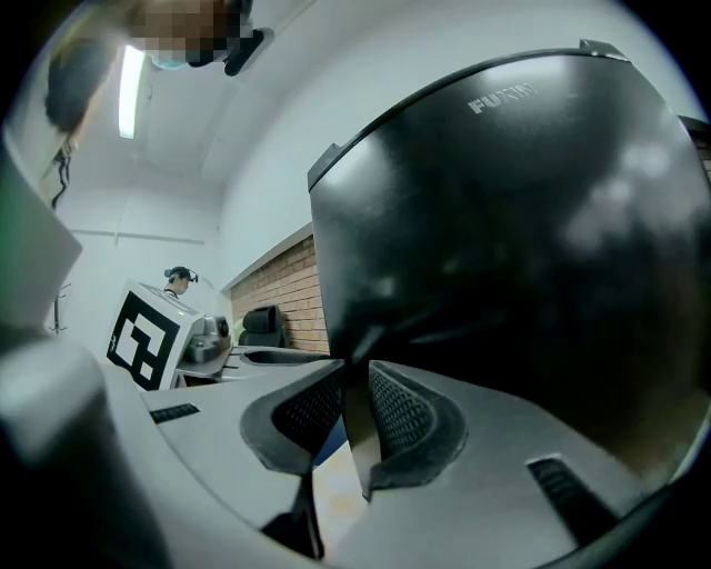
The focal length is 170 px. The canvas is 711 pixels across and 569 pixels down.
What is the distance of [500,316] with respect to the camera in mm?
85

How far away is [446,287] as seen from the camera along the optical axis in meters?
0.104

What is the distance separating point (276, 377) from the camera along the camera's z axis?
0.070m

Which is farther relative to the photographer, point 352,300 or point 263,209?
point 263,209

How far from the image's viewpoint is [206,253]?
6.171ft

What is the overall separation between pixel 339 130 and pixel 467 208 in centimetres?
85.9

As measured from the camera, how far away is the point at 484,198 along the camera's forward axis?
9.5cm

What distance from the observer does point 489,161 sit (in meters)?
0.072

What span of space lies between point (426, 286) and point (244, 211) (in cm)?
173.3

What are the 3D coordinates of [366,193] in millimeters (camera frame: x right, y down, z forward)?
(8, -72, 134)

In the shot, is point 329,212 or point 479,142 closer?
point 479,142

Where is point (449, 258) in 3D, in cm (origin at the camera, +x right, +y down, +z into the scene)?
(6.2, -1.4, 10.3)

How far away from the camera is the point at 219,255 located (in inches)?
76.09

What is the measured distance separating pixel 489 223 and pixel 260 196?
1450 mm

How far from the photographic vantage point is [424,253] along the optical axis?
11.1cm

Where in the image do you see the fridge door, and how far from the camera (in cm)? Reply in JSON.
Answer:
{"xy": [501, 245], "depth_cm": 7.6}

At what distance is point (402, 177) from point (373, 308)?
0.346 feet

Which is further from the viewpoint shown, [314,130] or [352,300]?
[314,130]
